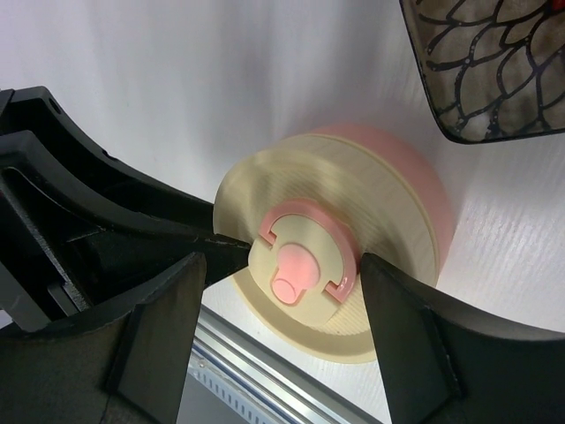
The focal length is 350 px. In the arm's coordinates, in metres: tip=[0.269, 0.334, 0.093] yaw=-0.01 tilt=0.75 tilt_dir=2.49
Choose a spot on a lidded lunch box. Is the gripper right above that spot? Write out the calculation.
Lidded lunch box: pixel (388, 203)
Going straight down, the gripper lands at: (302, 246)
Gap right in the image ≈ 0.035 m
Gap up in the image ≈ 0.027 m
Image right, in the arm's axes = (cos(yaw), sin(yaw)) = (cos(-0.01), sin(-0.01)) = (1.000, -0.010)
Image up, in the arm's axes = (-sin(yaw), cos(yaw)) = (0.010, 1.000)
Move = gap right * image right + gap up * image up = 0.035 * (1.000, -0.010) + 0.027 * (0.010, 1.000) = (0.035, 0.027) m
New position = tip + move = (0.269, 0.334) + (0.035, 0.027) = (0.304, 0.361) m
Distance to move = sqrt(0.035^2 + 0.027^2) = 0.044 m
Lined up (within 0.02 m)? 0.044 >= 0.02, so no
